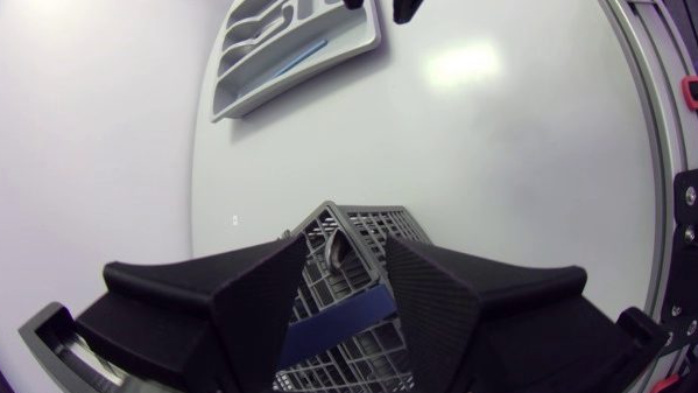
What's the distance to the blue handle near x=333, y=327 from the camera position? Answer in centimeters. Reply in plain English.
The blue handle near x=333, y=327 appears at a camera distance of 10.6 centimeters.
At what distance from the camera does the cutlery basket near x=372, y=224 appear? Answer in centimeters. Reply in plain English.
From the lens, the cutlery basket near x=372, y=224 is about 19.3 centimeters away.
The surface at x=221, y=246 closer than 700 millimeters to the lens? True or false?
True
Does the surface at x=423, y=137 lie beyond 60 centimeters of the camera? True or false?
False
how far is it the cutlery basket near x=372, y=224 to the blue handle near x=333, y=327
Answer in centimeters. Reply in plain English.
As the crow flies, the cutlery basket near x=372, y=224 to the blue handle near x=333, y=327 is 9.7 centimeters.
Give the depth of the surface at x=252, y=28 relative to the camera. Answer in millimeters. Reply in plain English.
The camera is separated from the surface at x=252, y=28 by 446 millimeters.
